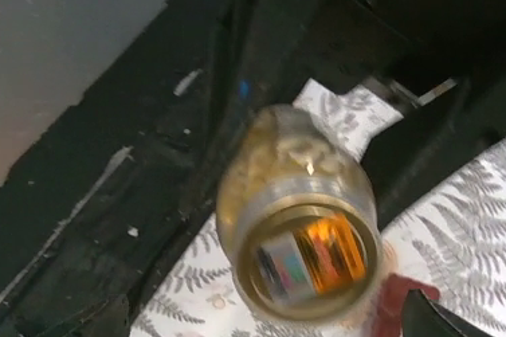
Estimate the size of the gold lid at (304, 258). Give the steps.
Actual size ~ 3.6 cm
Edge pixels: (239, 249), (377, 268)
Size in pixels = sqrt((377 - 239)**2 + (268 - 249)**2) = 139 px
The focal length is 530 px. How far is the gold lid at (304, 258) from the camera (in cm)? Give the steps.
Distance from the camera = focal length * actual size / size in pixels = 530 * 3.6 / 139 = 13.7 cm
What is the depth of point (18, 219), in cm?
34.6
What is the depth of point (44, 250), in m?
0.343
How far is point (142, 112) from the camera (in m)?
0.393
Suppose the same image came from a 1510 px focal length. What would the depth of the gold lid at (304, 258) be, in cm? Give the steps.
Distance from the camera = focal length * actual size / size in pixels = 1510 * 3.6 / 139 = 39.1 cm
